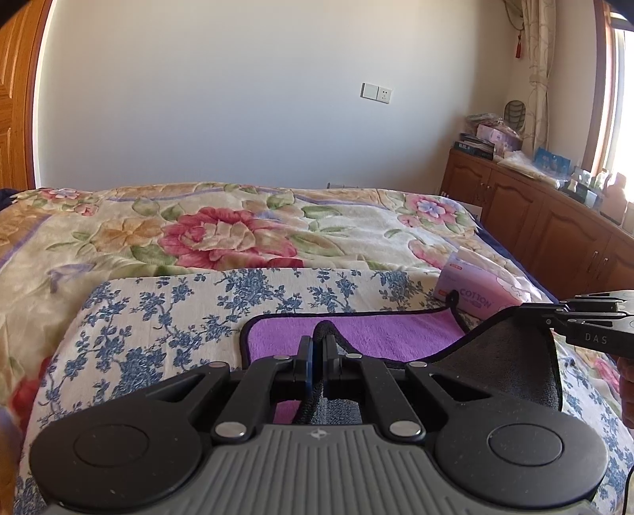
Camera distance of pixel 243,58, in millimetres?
About 1117 millimetres from the camera.
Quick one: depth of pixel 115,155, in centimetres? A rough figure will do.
Pixel 115,155 sits about 117 centimetres away.
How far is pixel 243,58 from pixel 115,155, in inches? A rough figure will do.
32 inches
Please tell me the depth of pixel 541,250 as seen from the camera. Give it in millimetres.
Roughly 1076 millimetres.
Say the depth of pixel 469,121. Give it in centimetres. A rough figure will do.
The depth is 152 centimetres.
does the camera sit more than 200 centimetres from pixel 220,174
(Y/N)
N
